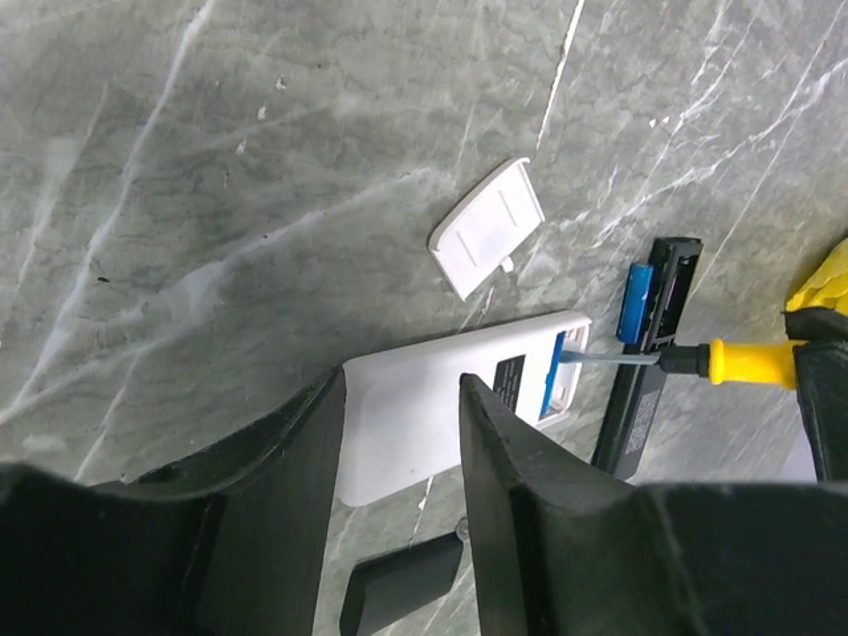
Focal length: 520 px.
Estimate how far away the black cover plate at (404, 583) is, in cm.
24.9
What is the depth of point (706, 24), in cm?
23.1
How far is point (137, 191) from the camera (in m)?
0.12
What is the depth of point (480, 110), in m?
0.18
